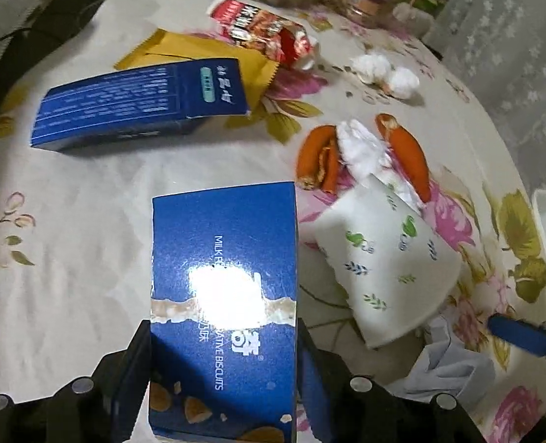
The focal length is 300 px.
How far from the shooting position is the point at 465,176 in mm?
272

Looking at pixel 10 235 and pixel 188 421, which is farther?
pixel 10 235

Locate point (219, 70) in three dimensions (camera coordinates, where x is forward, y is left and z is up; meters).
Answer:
(0.190, 0.033, 0.106)

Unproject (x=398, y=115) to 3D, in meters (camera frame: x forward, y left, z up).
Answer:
(0.279, -0.132, 0.110)

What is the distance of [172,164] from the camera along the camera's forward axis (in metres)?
0.20

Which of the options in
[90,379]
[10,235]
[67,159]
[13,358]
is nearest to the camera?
[90,379]

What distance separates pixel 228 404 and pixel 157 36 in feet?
1.01

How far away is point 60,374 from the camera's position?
4.98 inches

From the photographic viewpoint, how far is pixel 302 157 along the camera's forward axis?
0.21 metres

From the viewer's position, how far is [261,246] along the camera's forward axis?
100mm

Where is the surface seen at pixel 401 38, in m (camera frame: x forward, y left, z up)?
(0.369, -0.206, 0.279)

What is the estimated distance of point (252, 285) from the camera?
0.321 feet

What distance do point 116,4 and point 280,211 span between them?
0.40 m

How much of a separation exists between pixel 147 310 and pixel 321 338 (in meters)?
0.11

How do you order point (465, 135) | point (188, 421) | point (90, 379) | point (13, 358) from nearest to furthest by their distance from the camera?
point (90, 379) < point (188, 421) < point (13, 358) < point (465, 135)

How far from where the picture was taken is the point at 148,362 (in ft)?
0.31

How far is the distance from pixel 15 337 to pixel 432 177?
353mm

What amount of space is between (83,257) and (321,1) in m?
0.44

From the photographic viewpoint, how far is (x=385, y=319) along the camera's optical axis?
0.487ft

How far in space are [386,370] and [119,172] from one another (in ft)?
0.74

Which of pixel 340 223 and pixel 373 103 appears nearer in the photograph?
pixel 340 223

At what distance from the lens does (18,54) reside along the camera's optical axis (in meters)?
0.21
